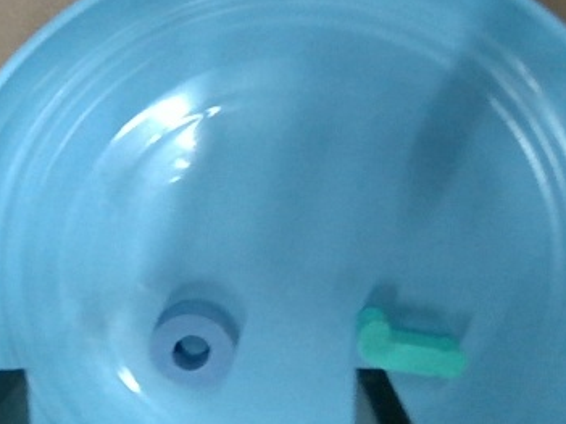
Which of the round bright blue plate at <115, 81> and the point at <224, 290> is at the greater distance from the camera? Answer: The point at <224, 290>
